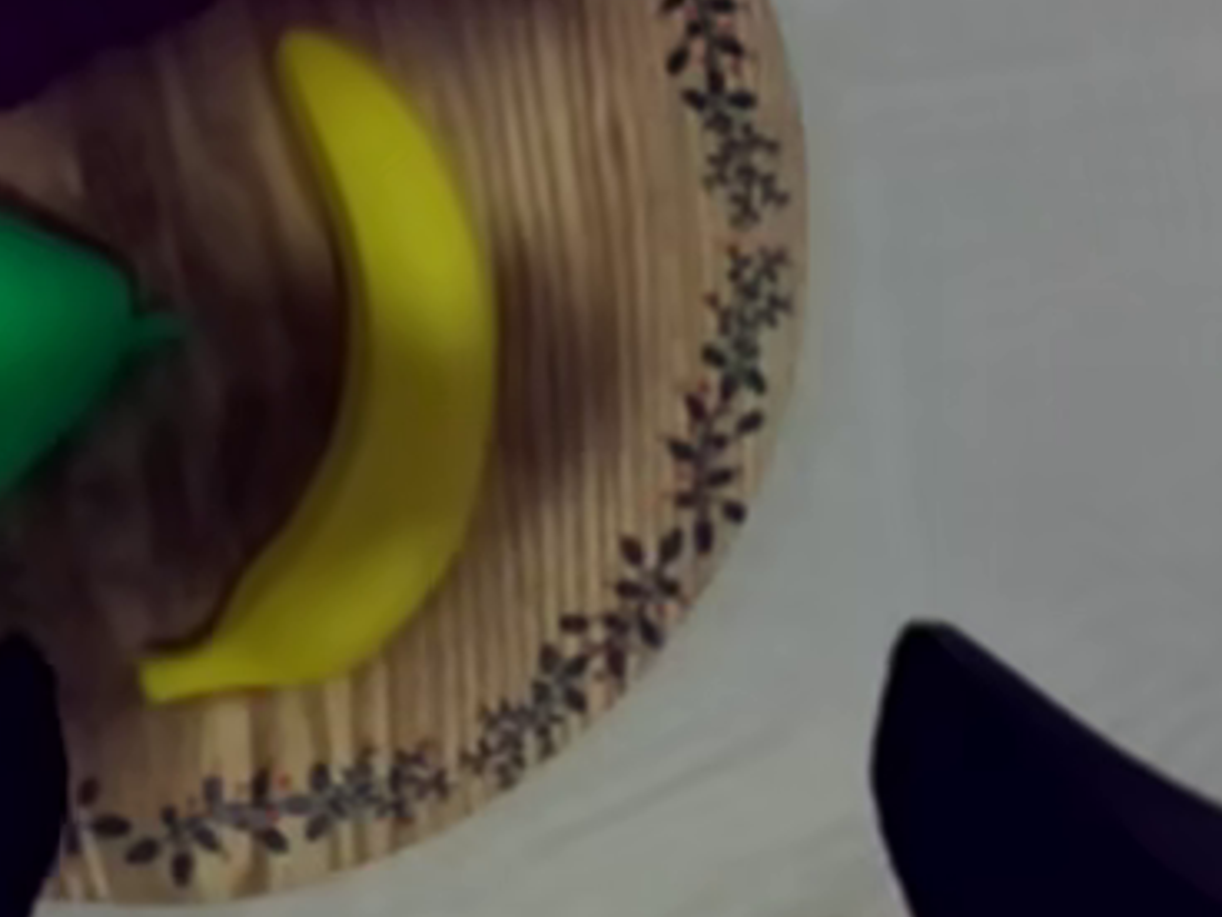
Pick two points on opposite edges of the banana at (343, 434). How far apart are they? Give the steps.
Physical size ≈ 12.2 cm
Edge pixels: (287, 687), (415, 113)
Size in the image = √((415 − 287)² + (687 − 113)²) = 588 px
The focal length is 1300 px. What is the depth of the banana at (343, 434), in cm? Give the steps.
Depth = focal length × physical size / size in the image = 1300 × 12.2 / 588 = 27.0 cm
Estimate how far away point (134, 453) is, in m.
0.268
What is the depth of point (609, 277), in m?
0.294
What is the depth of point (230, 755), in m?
0.277
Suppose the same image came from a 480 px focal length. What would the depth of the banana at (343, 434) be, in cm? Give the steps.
Depth = focal length × physical size / size in the image = 480 × 12.2 / 588 = 10.0 cm
